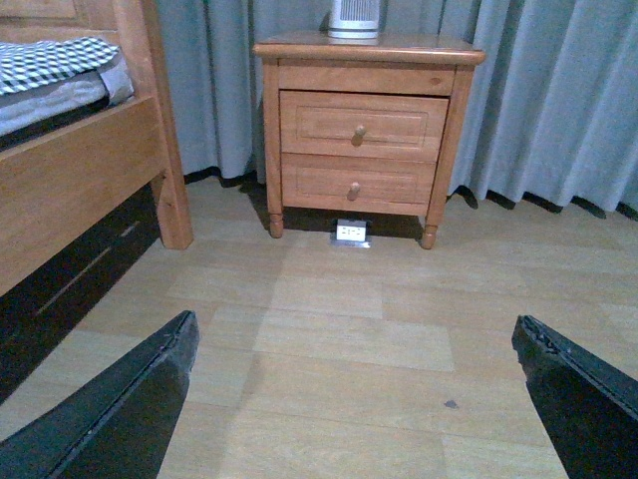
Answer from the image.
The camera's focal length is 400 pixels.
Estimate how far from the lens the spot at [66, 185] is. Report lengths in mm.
about 624 millimetres

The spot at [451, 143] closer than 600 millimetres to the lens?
no

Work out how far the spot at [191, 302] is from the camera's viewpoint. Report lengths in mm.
about 878 millimetres

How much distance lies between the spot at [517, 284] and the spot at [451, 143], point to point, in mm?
about 379 millimetres

